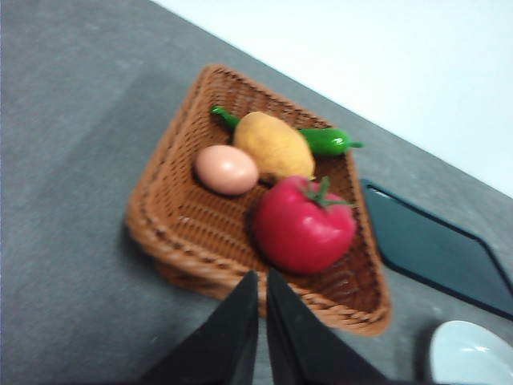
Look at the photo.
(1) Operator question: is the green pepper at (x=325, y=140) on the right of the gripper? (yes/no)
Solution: yes
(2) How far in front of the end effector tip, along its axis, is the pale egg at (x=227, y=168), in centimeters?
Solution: approximately 20.0 cm
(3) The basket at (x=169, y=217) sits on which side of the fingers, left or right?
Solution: left
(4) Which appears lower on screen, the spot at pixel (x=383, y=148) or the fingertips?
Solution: the fingertips
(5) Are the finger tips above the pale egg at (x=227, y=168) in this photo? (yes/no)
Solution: no
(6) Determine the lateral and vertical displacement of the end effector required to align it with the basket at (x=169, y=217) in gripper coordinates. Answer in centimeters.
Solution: left by 7.3 cm, down by 4.6 cm
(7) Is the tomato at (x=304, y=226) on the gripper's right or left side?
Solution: right
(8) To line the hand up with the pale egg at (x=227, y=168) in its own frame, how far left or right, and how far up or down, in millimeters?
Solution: left by 32 mm, down by 21 mm
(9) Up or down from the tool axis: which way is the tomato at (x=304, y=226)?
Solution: down
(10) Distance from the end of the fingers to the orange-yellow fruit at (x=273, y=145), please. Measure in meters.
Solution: approximately 0.241 m
